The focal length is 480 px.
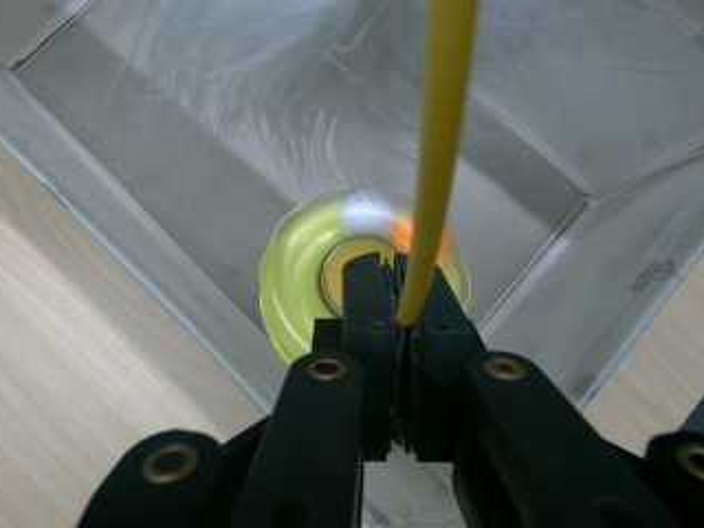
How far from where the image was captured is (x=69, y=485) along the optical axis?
36.3 cm

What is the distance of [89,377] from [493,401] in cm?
39.2

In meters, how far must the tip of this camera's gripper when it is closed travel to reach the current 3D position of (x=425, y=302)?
0.022

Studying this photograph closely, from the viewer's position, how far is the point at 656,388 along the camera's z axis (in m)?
0.373

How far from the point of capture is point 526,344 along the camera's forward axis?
0.928 feet

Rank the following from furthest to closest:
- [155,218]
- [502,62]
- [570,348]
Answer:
[155,218], [502,62], [570,348]

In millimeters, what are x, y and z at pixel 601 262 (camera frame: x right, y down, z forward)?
(145, -1, 280)

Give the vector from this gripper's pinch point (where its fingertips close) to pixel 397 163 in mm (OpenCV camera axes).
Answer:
(30, -90, 286)

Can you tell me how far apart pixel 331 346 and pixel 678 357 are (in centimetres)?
38.9

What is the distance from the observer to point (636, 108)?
29.9 cm

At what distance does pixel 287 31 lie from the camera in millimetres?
415

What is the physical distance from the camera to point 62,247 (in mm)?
393

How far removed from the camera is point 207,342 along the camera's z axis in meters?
0.187

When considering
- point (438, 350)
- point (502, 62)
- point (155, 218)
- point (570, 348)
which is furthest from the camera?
point (155, 218)

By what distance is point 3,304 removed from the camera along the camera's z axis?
0.386 metres

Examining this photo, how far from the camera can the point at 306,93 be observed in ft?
1.335

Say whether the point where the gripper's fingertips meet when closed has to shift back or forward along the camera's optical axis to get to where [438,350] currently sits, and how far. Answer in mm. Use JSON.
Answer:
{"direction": "back", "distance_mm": 31}

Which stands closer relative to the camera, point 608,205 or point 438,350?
point 438,350

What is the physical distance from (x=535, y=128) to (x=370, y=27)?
16.4 centimetres

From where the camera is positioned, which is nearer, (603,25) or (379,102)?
(603,25)

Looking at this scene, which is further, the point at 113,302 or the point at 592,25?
the point at 113,302

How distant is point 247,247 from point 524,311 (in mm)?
218

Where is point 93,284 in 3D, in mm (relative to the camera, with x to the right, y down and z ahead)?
(-213, 17, 388)

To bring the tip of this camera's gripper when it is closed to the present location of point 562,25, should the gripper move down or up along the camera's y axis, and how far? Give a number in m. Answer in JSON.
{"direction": "up", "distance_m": 0.156}

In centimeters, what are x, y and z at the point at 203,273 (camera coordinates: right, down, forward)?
(-11.9, 0.8, 38.1)

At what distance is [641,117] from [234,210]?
0.296 m

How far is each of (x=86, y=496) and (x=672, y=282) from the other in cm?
41.0
